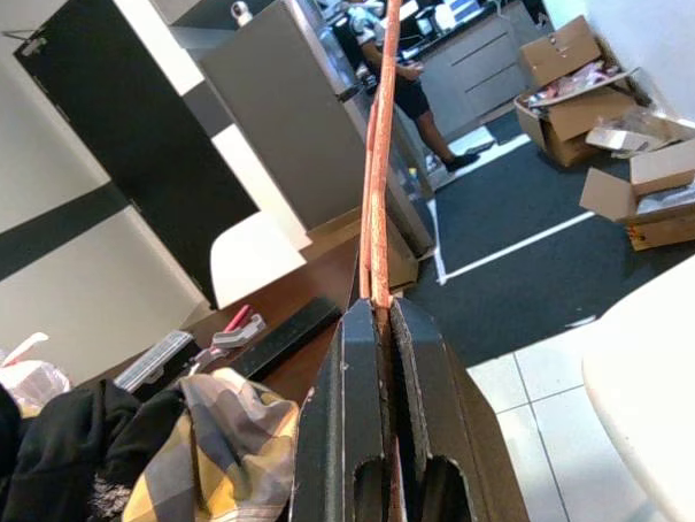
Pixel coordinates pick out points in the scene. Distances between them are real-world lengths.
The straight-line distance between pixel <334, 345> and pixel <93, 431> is 35.3 centimeters.
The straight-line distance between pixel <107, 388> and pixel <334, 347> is 38.5 centimeters.
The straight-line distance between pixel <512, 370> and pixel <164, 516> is 118.1 centimeters.
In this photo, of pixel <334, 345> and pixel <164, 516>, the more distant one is pixel <164, 516>.
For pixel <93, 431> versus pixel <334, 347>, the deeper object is pixel <93, 431>.
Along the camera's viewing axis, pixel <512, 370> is 131.8 centimeters out.
